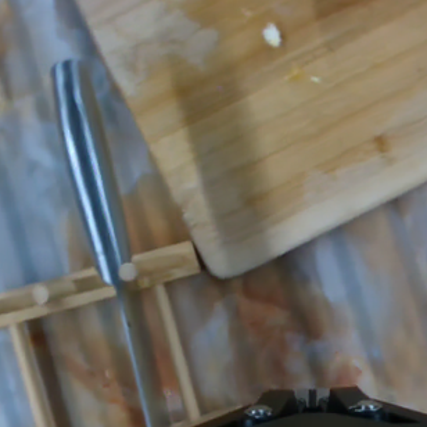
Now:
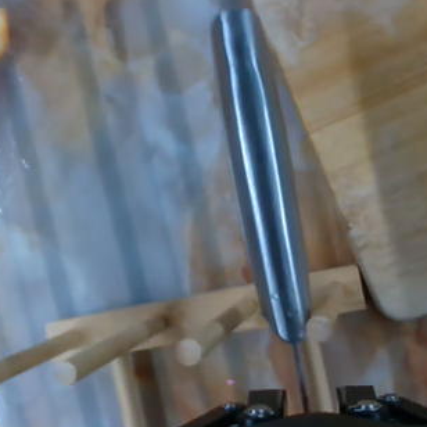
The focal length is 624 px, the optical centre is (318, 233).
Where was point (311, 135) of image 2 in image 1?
[150, 146]
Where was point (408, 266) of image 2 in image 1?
[227, 237]
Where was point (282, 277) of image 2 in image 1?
[107, 240]
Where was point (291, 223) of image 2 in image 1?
[112, 203]
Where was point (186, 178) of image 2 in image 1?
[62, 185]
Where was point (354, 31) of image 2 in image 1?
[175, 69]
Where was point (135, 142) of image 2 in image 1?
[21, 161]
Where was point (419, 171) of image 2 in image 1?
[229, 167]
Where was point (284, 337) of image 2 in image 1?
[111, 280]
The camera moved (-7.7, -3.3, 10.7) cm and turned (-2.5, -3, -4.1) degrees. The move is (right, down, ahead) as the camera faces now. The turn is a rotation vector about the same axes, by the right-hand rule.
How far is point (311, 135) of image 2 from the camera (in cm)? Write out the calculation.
Same point in image 1: (150, 146)
Lens distortion: small
With the camera's turn undone = (150, 146) rotated by (2.5, 3, 4.1) degrees = (191, 109)
Parallax in x = 191 − 311 = -120 px
Pixels from centre = 191 − 318 = -127 px
Depth = (focal length × move right − pixels from centre × move ahead) ÷ parallax = (624 × (-7.7) − (-127) × 10.7) ÷ (-120) = (-4804.8 − (-1358.9)) ÷ (-120) = -3445.9 ÷ (-120) = 28.7 cm
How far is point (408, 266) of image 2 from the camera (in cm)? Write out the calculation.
Same point in image 1: (227, 237)
Lens distortion: small
With the camera's turn undone = (227, 237) rotated by (2.5, 3, 4.1) degrees = (261, 205)
Parallax in x = 261 − 408 = -147 px
Pixels from centre = 261 − 318 = -57 px
Depth = (focal length × move right − pixels from centre × move ahead) ÷ parallax = (624 × (-7.7) − (-57) × 10.7) ÷ (-147) = (-4804.8 − (-609.9)) ÷ (-147) = -4194.9 ÷ (-147) = 28.5 cm
